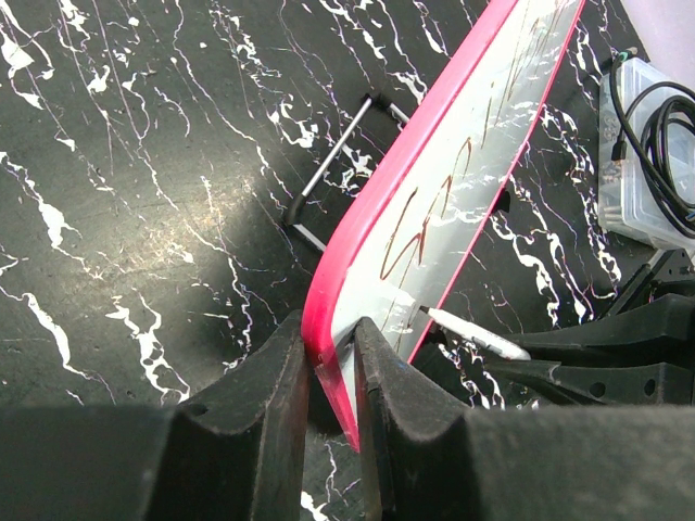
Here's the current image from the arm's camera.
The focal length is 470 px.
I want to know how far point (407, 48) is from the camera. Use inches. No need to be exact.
~17 inches
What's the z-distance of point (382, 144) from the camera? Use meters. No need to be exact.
~0.41 meters
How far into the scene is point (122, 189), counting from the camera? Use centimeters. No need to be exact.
~31 centimeters
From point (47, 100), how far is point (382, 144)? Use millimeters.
~253 millimeters
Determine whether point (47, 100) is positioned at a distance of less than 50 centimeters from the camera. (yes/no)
yes
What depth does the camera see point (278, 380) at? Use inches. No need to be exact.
~3 inches
